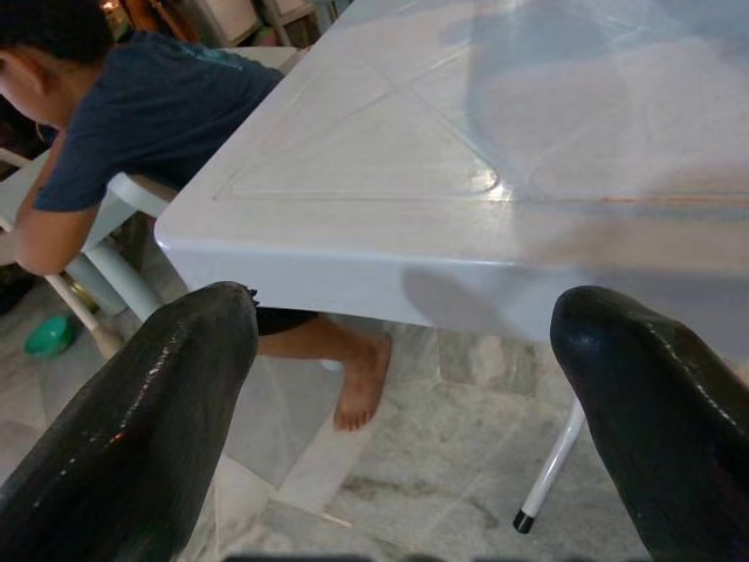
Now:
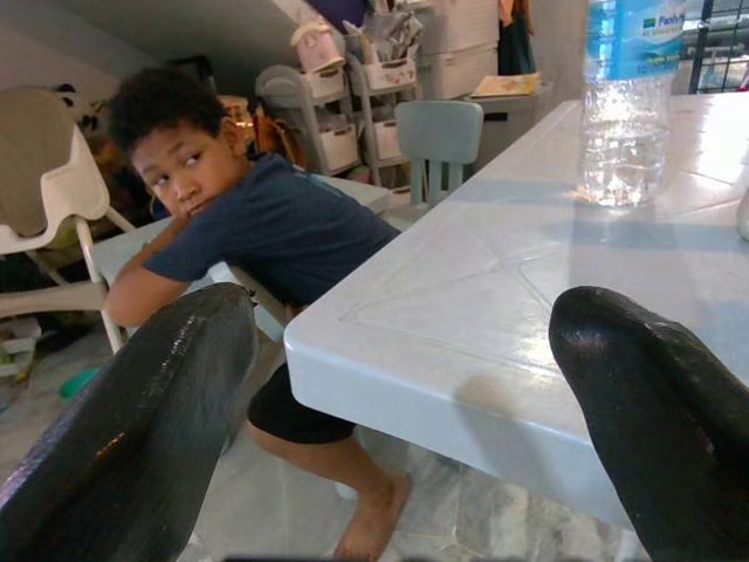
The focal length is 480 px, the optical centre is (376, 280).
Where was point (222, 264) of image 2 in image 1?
[121, 174]
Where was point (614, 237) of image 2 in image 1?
[521, 20]
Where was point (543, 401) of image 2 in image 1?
[444, 230]
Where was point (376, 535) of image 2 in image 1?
[368, 394]
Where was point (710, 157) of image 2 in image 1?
out of view
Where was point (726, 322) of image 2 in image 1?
[644, 87]
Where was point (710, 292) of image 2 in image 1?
[627, 57]
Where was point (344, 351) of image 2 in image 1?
[220, 233]
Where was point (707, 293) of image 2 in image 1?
[623, 59]
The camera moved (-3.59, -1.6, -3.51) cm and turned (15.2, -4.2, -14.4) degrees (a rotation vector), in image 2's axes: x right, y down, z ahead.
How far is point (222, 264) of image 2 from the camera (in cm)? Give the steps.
Same point in image 1: (121, 174)
Lens distortion: small
With the camera's turn undone = (121, 174) rotated by (-15.2, 4.2, 14.4) degrees = (189, 252)
Parallax in x = 189 − 222 = -33 px
Pixels from centre = 189 − 376 = -187 px
Depth = (focal length × move right − pixels from centre × move ahead) ÷ parallax = (480 × (-3.59) − (-187) × (-3.51)) ÷ (-33) = (-1723.2 − 656.37) ÷ (-33) = -2379.57 ÷ (-33) = 72.1 cm
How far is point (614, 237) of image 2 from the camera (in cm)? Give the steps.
Same point in image 1: (521, 20)
Lens distortion: small
With the camera's turn undone = (521, 20) rotated by (-15.2, 4.2, 14.4) degrees = (587, 205)
Parallax in y = 205 − 237 = -32 px
Pixels from centre = 205 − 280 = -75 px
Depth = (focal length × move down − pixels from centre × move ahead) ÷ parallax = (480 × (-1.6) − (-75) × (-3.51)) ÷ (-32) = (-768 − 263.25) ÷ (-32) = -1031.25 ÷ (-32) = 32.2 cm
